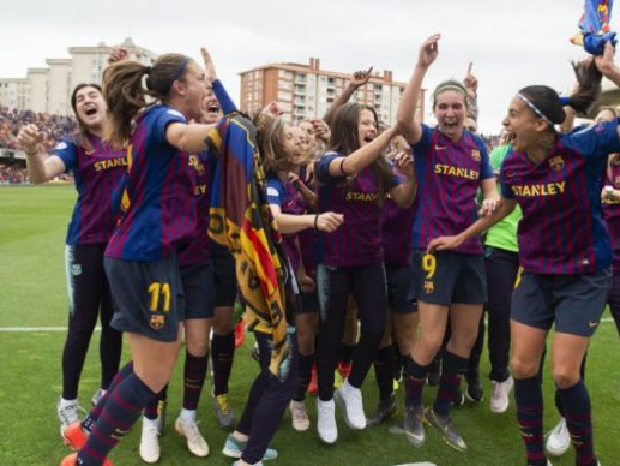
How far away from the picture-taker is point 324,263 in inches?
157

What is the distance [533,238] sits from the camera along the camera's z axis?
3140 mm

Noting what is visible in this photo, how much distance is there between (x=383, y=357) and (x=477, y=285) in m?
0.93

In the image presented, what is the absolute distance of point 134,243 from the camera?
9.61 ft

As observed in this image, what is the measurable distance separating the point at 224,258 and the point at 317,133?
1.06 metres

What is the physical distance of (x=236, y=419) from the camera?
4.33 m

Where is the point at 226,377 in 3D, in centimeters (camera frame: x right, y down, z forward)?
(-56, 97, 418)

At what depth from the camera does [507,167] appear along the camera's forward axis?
10.7ft

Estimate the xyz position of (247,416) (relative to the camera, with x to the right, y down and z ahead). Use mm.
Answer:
(-371, 1100, 3752)

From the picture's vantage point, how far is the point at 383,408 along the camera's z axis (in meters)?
4.29

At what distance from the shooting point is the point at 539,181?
3.07 m

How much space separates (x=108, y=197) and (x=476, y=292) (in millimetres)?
2431

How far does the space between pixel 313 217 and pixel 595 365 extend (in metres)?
3.52

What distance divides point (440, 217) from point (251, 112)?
149 centimetres

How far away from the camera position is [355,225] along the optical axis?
3943 millimetres

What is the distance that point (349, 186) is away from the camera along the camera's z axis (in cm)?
394

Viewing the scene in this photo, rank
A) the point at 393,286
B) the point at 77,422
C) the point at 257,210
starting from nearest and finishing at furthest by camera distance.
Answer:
the point at 257,210 < the point at 77,422 < the point at 393,286

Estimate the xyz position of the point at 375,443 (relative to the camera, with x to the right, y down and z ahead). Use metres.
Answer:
(0.42, 1.35, 3.92)

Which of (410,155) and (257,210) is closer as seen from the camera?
(257,210)

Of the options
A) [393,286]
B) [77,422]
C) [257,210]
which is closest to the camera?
[257,210]

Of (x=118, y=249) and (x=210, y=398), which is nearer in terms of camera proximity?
(x=118, y=249)

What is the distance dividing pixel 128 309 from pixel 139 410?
0.48 meters
